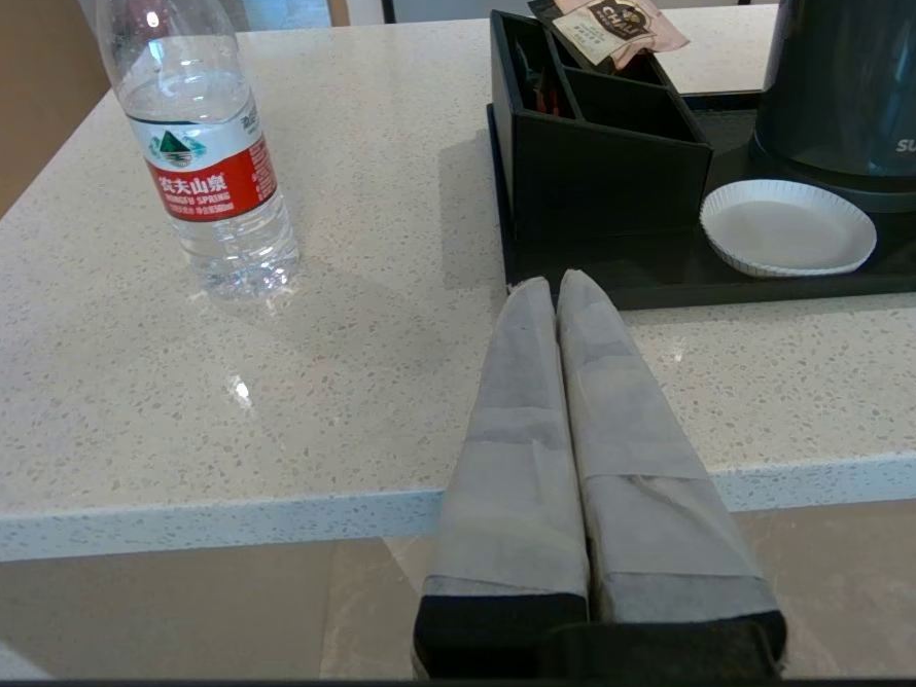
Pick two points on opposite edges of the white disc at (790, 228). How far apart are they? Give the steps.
Physical span: about 10.2 cm
Edge pixels: (702, 228), (875, 228)
Apparent span = 875 - 702 = 173 px
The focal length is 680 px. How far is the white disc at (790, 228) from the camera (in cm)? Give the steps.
Distance from the camera = focal length * physical span / apparent span = 680 * 10.2 / 173 = 40.1 cm
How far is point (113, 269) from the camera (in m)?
0.44
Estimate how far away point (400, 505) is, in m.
0.31
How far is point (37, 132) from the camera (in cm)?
220.8
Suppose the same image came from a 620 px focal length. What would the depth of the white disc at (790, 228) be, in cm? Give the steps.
Distance from the camera = focal length * physical span / apparent span = 620 * 10.2 / 173 = 36.6 cm
